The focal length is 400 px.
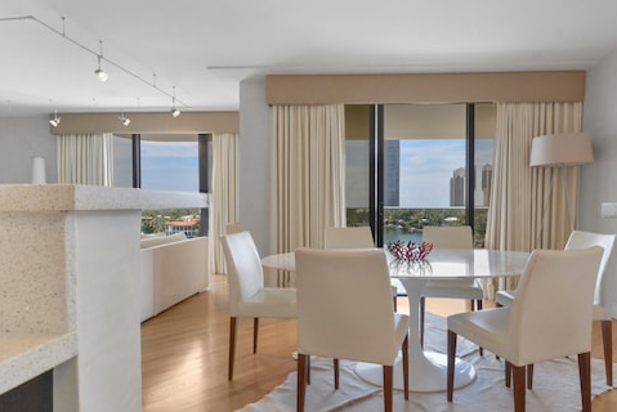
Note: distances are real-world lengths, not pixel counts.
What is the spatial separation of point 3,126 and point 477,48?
22.9 feet

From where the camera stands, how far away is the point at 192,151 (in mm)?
6609

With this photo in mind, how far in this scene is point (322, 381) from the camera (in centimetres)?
235

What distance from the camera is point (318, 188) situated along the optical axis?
4461mm

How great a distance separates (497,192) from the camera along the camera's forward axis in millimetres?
4199

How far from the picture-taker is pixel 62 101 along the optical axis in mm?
5824

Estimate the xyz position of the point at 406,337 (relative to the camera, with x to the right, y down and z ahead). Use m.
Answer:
(0.49, 0.66, 1.96)

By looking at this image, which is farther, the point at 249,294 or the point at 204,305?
the point at 204,305

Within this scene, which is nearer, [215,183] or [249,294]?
[249,294]

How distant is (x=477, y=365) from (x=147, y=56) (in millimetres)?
3955

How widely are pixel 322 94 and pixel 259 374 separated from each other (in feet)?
9.77

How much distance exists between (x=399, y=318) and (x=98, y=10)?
3.09 m

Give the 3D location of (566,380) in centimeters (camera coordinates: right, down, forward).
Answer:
(153, 104, 222)

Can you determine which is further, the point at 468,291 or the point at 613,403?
the point at 468,291

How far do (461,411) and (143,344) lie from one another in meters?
2.35

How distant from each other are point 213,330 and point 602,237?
2.94 m

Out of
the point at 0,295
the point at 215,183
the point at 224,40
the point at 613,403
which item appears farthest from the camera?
the point at 215,183

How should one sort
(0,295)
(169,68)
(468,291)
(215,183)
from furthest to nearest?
(215,183)
(169,68)
(468,291)
(0,295)

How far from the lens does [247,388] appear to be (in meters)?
2.31

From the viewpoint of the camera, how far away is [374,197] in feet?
15.1

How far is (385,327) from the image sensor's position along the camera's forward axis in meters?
1.67

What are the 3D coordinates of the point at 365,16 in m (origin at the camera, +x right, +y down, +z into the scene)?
(0.44, -1.44, 3.06)

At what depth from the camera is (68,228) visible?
0.63 metres
